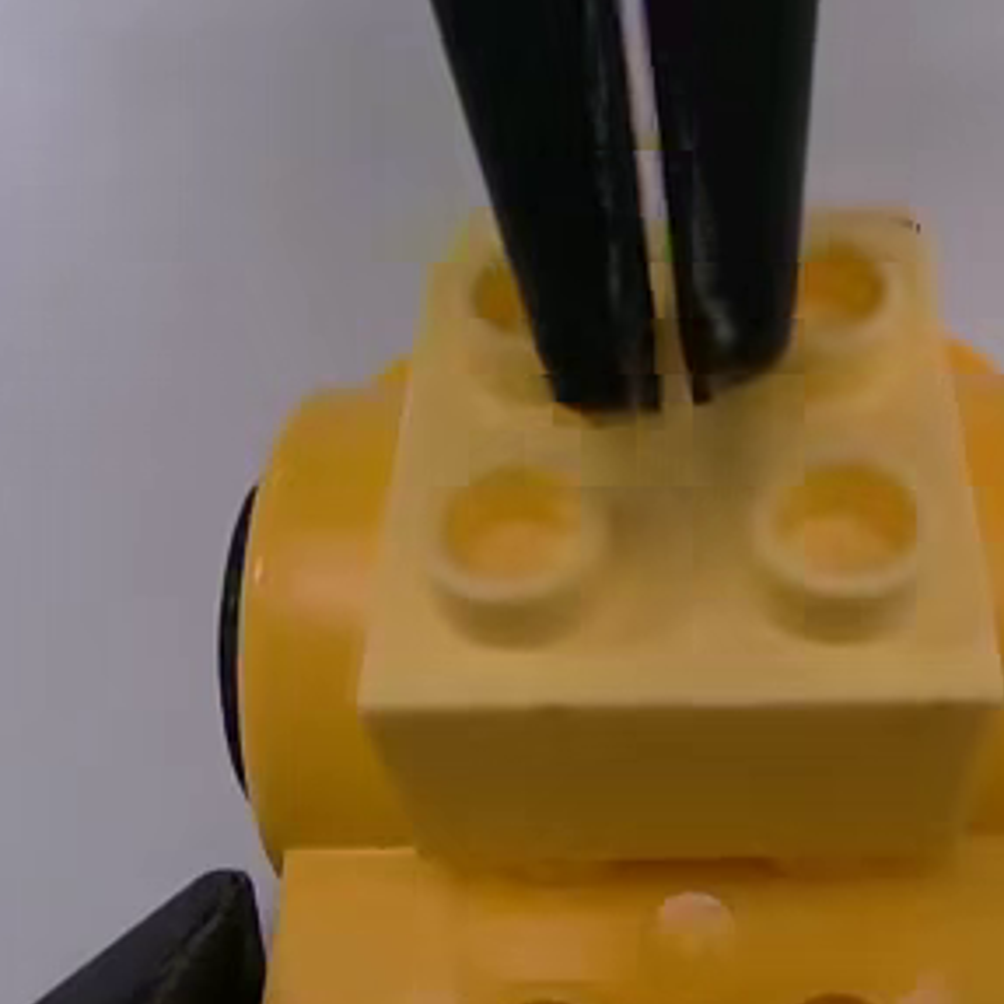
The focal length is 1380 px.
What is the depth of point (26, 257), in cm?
14.1
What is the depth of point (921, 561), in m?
0.066
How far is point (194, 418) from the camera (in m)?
0.129
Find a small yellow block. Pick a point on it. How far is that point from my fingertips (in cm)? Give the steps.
Where the fingertips would meet: pixel (707, 949), depth ≈ 9.5 cm
Small yellow block: pixel (687, 631), depth ≈ 6.5 cm
Ahead = object depth - fingertip depth = 6.5 - 9.5 = -3.0 cm
Right of the fingertips ≈ -0.1 cm
Down from the fingertips ≈ -2.6 cm
Total distance = sqrt(ahead^2 + right^2 + down^2) = sqrt((-3.0)^2 + (-0.1)^2 + (-2.6)^2) = 4.0 cm
